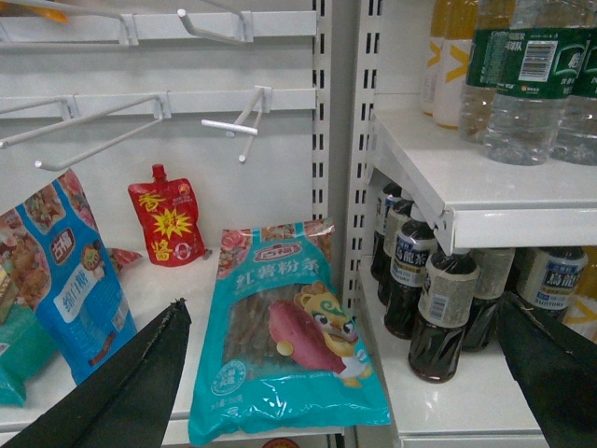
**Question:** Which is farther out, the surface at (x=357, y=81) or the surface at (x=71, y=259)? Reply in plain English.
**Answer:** Farther: the surface at (x=357, y=81)

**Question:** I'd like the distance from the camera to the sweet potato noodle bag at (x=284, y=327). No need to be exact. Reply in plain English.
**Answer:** Close to 18 inches.

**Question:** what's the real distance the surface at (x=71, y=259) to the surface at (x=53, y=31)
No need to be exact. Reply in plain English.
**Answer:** 13 inches or so.

